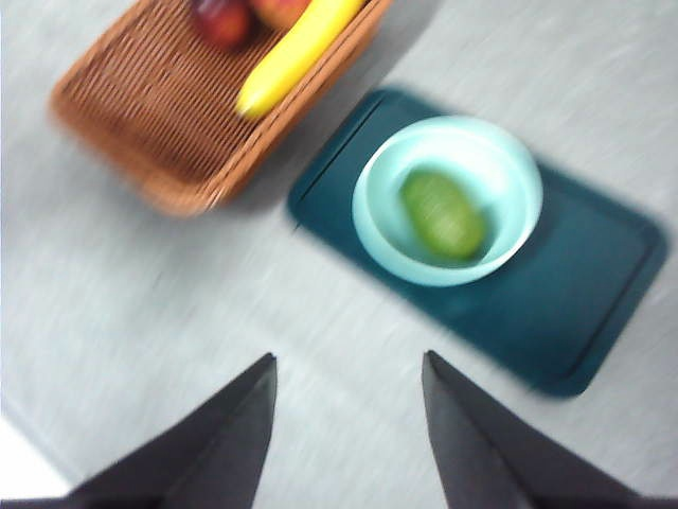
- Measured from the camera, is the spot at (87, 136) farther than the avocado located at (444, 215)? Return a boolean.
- True
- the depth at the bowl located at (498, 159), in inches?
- It's about 13.5 inches away.
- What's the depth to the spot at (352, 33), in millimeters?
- About 381 millimeters from the camera.
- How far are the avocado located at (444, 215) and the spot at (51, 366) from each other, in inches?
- The distance is about 13.1 inches.
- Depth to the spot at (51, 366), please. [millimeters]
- The depth is 389 millimeters.
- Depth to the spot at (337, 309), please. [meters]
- It's 0.372 meters away.
